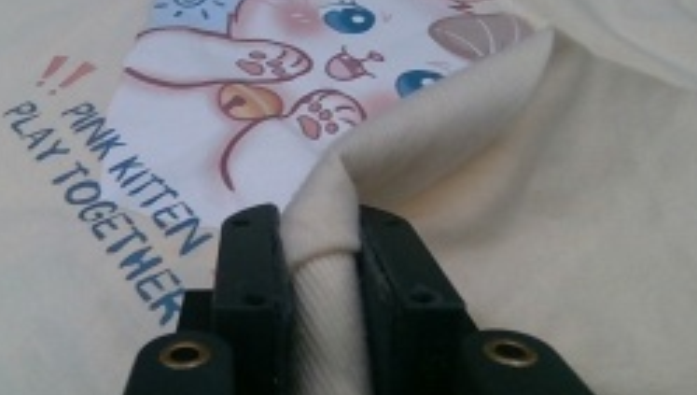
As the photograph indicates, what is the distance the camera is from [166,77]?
0.220m

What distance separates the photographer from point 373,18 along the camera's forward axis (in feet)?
0.848

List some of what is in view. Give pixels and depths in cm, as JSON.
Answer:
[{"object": "shirt", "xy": [558, 214], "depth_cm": 19.6}]

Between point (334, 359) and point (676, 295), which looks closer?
point (334, 359)

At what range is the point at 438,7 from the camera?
0.887 ft

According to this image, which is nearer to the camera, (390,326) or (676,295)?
(390,326)

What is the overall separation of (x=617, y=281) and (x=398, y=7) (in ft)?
0.470

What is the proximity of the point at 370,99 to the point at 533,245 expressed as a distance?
77mm

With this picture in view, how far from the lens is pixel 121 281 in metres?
0.162

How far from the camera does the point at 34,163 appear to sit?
18.6 cm

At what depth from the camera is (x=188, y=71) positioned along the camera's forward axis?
0.223 m

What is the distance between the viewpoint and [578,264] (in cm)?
18.8

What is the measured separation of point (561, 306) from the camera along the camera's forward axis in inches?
7.02

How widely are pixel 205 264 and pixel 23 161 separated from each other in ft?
0.245

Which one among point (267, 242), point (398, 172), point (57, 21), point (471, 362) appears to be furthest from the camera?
point (57, 21)

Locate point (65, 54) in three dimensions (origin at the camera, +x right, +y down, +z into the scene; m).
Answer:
(-0.109, -0.055, 0.222)

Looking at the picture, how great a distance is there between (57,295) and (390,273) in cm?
11.3

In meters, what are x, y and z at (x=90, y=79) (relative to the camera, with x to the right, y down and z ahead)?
(-0.095, -0.044, 0.214)
